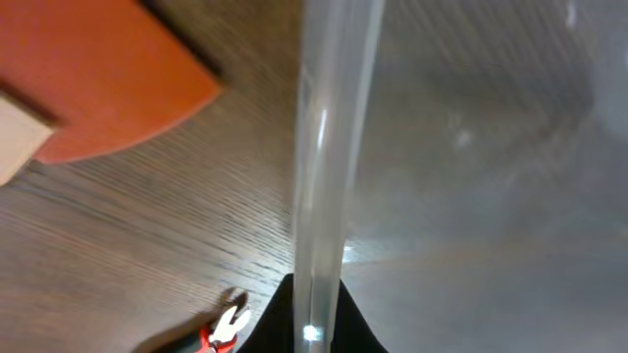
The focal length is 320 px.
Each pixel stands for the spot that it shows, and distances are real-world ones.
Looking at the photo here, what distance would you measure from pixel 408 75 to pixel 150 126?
116mm

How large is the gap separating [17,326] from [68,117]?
13.5 centimetres

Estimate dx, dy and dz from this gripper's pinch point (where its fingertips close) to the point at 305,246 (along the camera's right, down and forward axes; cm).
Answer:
(-0.5, 0.9, 9.9)

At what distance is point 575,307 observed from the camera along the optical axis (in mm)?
289

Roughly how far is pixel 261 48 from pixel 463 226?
0.16m

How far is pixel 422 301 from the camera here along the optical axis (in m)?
0.24

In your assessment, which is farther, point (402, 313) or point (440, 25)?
point (402, 313)

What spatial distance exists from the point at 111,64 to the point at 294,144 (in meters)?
0.08

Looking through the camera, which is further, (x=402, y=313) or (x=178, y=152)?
(x=402, y=313)

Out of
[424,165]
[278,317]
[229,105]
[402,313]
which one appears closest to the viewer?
[278,317]

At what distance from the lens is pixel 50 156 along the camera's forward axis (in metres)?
0.12

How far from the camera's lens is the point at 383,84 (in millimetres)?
148

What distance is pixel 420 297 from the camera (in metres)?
0.23

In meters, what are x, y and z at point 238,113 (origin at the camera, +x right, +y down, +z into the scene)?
(-0.033, -0.028, 0.141)

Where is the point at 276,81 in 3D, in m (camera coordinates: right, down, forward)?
(-0.017, -0.041, 0.138)

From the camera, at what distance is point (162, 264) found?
0.17 m

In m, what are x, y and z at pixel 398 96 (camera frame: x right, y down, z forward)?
(0.040, -0.039, 0.153)

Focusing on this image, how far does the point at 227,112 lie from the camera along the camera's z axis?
0.457ft

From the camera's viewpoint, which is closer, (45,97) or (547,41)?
(45,97)

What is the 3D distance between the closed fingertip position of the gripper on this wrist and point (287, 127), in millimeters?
79

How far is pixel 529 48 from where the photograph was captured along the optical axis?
0.15 m

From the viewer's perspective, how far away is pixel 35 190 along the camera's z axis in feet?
0.46

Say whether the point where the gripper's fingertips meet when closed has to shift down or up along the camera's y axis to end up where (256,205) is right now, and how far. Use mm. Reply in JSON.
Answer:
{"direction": "up", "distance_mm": 19}

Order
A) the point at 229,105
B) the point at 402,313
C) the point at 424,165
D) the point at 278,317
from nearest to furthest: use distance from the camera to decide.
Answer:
the point at 278,317, the point at 229,105, the point at 424,165, the point at 402,313

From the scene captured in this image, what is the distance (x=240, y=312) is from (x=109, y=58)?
0.509 ft

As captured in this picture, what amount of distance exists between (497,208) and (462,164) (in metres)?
0.05

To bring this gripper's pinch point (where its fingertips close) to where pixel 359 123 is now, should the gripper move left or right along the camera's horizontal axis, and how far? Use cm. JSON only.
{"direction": "right", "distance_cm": 2.3}
